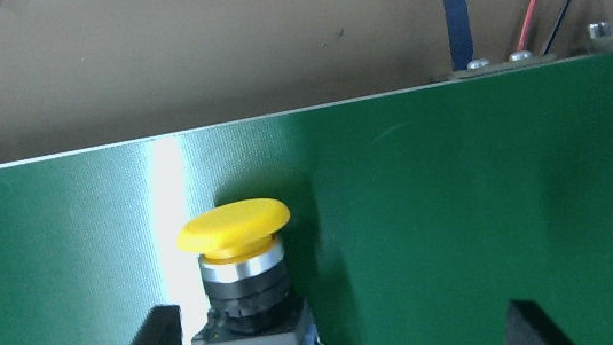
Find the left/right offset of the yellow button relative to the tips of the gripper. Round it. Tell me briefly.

Just about 3 centimeters to the left.

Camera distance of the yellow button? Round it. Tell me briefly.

Roughly 17 centimeters.

